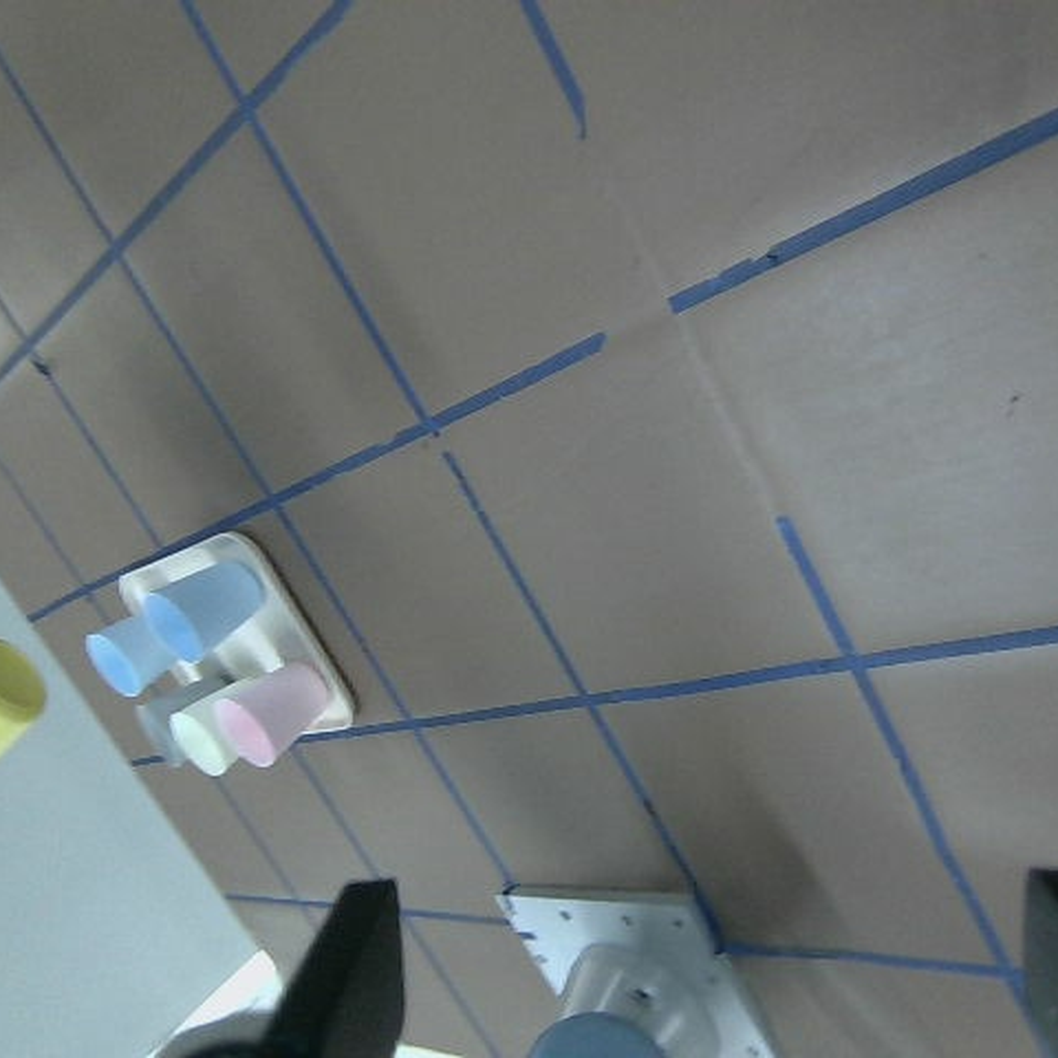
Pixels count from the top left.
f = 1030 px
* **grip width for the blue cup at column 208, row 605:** 7 cm
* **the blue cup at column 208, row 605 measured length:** 10 cm
